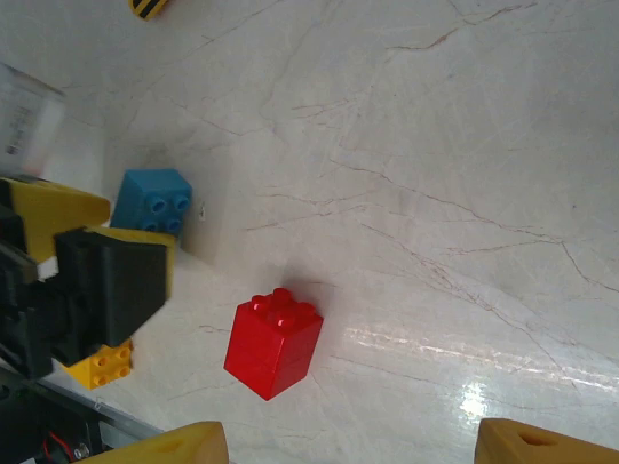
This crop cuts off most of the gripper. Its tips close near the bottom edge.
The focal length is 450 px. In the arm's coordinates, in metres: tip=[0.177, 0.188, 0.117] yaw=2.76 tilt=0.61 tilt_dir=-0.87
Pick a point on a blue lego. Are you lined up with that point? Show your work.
Blue lego: pixel (153, 200)
Going straight down, the gripper lands at: (487, 317)
Error right in the picture: about -0.171 m
Error up in the picture: about 0.049 m
Picture right, in the arm's axes = (cos(yaw), sin(yaw)) = (cos(2.76), sin(2.76)) = (-0.928, 0.372)
Picture up, in the arm's axes = (-sin(yaw), cos(yaw)) = (-0.372, -0.928)
Move = error right * picture right + error up * picture up = -0.171 * (-0.928, 0.372) + 0.049 * (-0.372, -0.928) = (0.140, -0.109) m
Target = tip + move = (0.177, 0.188) + (0.140, -0.109) = (0.317, 0.079) m
Distance to move = sqrt(0.140^2 + (-0.109)^2) = 0.177 m
Lined up (within 0.02 m)? 0.177 >= 0.02, so no
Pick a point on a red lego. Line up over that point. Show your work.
Red lego: pixel (275, 332)
Going straight down, the gripper lands at: (487, 317)
Error right in the picture: about -0.088 m
Error up in the picture: about -0.012 m
Picture right, in the arm's axes = (cos(yaw), sin(yaw)) = (cos(2.76), sin(2.76)) = (-0.928, 0.372)
Picture up, in the arm's axes = (-sin(yaw), cos(yaw)) = (-0.372, -0.928)
Move = error right * picture right + error up * picture up = -0.088 * (-0.928, 0.372) + (-0.012) * (-0.372, -0.928) = (0.086, -0.022) m
Target = tip + move = (0.177, 0.188) + (0.086, -0.022) = (0.263, 0.166) m
Distance to move = sqrt(0.086^2 + (-0.022)^2) = 0.089 m
Lined up to begin with (within 0.02 m)? 0.089 >= 0.02, so no
